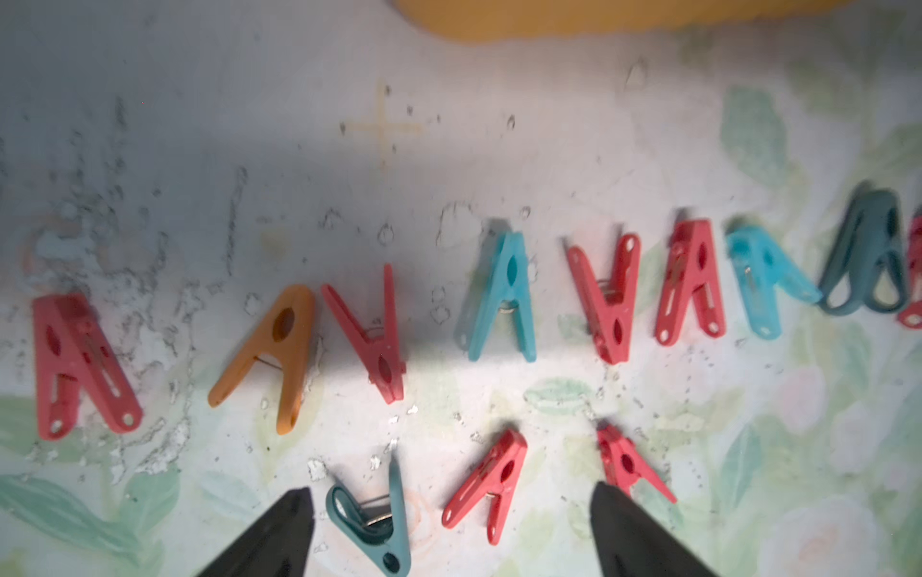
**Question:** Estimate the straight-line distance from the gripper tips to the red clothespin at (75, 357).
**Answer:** 15.0 centimeters.

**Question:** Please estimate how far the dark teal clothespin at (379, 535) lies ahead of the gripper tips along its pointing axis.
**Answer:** 3.1 centimeters.

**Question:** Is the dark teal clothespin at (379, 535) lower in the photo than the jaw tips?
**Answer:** Yes.

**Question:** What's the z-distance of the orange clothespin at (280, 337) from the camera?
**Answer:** 13.2 centimeters.

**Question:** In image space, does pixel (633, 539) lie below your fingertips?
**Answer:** Yes.

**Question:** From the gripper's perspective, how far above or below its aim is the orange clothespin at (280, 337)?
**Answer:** 1.8 centimeters up.

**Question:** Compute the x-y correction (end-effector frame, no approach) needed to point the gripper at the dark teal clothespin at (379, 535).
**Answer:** 3.5 centimeters to the left, then 7.6 centimeters down.

